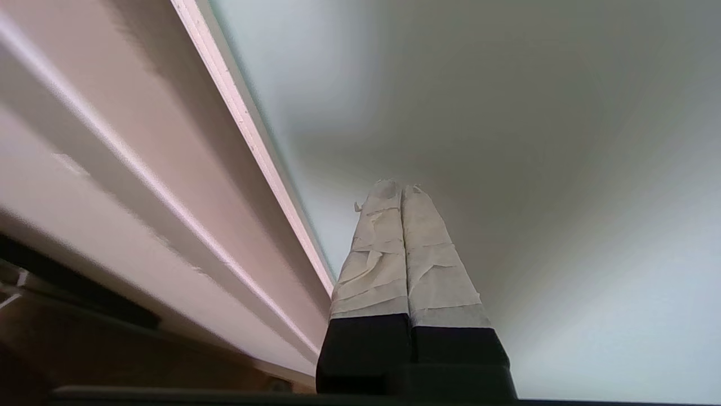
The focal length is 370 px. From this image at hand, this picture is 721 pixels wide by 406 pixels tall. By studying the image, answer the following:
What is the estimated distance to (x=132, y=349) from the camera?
2.696 ft
